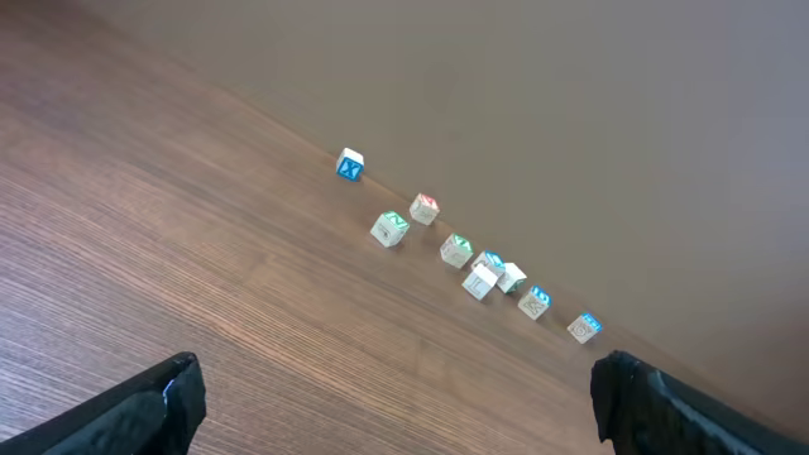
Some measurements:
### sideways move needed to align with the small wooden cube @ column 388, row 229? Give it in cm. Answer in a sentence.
The side-to-side move that centers the gripper on the small wooden cube @ column 388, row 229 is 2.2 cm left.

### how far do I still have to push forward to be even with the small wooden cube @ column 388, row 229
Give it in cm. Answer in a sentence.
The approach-axis offset between the TCP and the small wooden cube @ column 388, row 229 is 36.5 cm.

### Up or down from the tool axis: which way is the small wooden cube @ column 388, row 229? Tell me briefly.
Move the gripper down.

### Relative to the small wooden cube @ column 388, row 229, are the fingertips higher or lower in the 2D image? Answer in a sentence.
The fingertips are lower in the 2D image.

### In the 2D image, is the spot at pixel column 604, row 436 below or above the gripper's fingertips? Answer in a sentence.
In the 2D image, the spot at pixel column 604, row 436 is below the gripper's fingertips.

